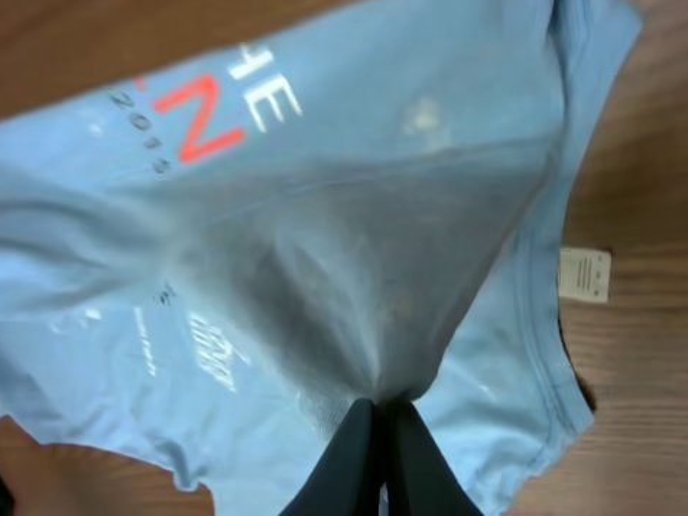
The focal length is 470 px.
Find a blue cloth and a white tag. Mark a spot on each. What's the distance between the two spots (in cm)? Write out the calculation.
Blue cloth: at (117, 334), depth ≈ 40.2 cm
White tag: at (583, 263), depth ≈ 22.8 cm
Gap in the image plane ≈ 33.2 cm
Depth gap = 40.2 − 22.8 = 17.4 cm
Straight-line distance = √(gap in the image plane² + depth gap²) = √(33.2² + 17.4²) = 37.5 cm
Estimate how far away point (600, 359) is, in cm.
24.0
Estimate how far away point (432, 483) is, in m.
0.060
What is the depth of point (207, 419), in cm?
38.7
